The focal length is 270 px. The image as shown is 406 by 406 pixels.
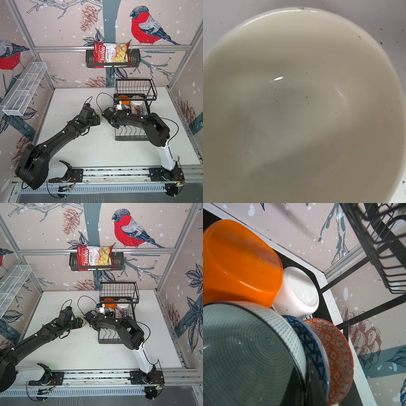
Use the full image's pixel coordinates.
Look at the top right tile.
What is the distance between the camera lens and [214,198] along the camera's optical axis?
0.458 feet

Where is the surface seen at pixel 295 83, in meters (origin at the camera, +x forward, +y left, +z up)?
(0.192, 0.005, 0.012)

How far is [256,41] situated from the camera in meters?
0.15

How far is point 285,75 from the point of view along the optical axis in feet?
0.61

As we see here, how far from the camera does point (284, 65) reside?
0.588 feet

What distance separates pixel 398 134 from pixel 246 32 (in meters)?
0.10

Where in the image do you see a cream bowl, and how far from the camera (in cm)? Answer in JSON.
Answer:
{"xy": [295, 130], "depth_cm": 20.4}

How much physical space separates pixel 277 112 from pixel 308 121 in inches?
0.93

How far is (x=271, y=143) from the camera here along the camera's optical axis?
0.20 metres

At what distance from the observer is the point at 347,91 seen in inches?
7.38

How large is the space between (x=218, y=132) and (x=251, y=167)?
0.134 feet

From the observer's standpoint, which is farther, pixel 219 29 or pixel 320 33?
pixel 219 29

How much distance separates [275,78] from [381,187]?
92 mm

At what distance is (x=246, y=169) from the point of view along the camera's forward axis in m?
0.19

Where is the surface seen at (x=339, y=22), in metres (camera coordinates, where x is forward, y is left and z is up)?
(0.149, -0.020, 0.041)

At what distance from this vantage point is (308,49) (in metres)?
0.17
